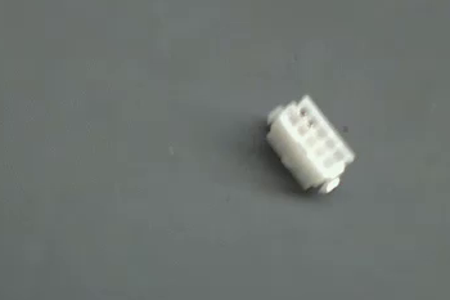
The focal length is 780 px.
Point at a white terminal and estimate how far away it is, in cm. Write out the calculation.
Position in the image: (311, 147)
Edge pixels: (278, 107), (336, 182)
Size in the image = sqrt((336 - 278)**2 + (182 - 107)**2) = 95 px
True size ~ 2.9 cm
Distance = focal length * true size / size in the image = 780 * 2.9 / 95 = 23.8 cm
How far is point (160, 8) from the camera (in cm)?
27.3
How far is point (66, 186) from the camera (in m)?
0.26
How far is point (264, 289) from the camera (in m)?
0.25
